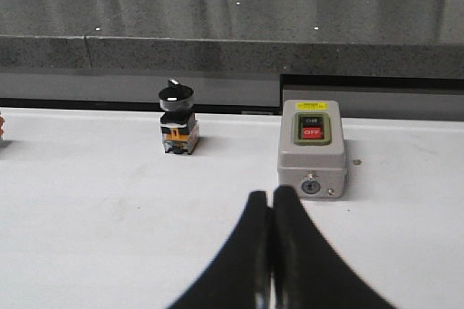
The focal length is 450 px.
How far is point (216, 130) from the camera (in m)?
0.510
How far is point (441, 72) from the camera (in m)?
0.481
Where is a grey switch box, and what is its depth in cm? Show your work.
Pixel: (312, 148)
Edges: (279, 149), (343, 149)
Apparent span = 343 - 279 = 64 px
True span ~ 5.5 cm
Distance = focal length * true span / apparent span = 450 * 5.5 / 64 = 38.7 cm
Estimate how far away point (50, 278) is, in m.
0.323
